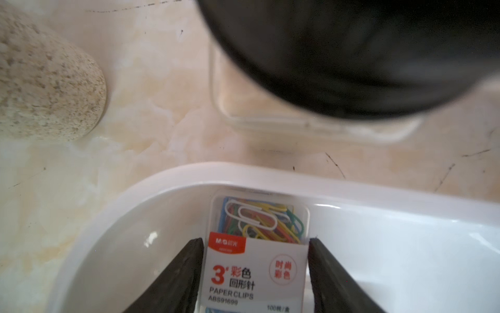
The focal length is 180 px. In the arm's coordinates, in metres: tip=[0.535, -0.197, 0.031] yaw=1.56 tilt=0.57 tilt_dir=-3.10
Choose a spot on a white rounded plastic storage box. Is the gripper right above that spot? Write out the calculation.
White rounded plastic storage box: at (415, 245)
Where the gripper would land: (251, 250)
Gap right in the picture ≈ 0.094 m
Gap up in the picture ≈ 0.000 m
Picture right, in the arm's axes = (cos(yaw), sin(yaw)) = (cos(1.56), sin(1.56)) = (0.011, 1.000)
Picture up, in the arm's axes = (-sin(yaw), cos(yaw)) = (-1.000, 0.011)
Move = gap right × picture right + gap up × picture up = 0.094 × (0.011, 1.000) + 0.000 × (-1.000, 0.011) = (0.001, 0.094) m
Goal = tip + move = (0.535, -0.197) + (0.001, 0.094) = (0.536, -0.103) m
Distance to move = √(0.001² + 0.094²) = 0.094 m
Lined up (within 0.02 m)? 0.094 ≥ 0.02, so no
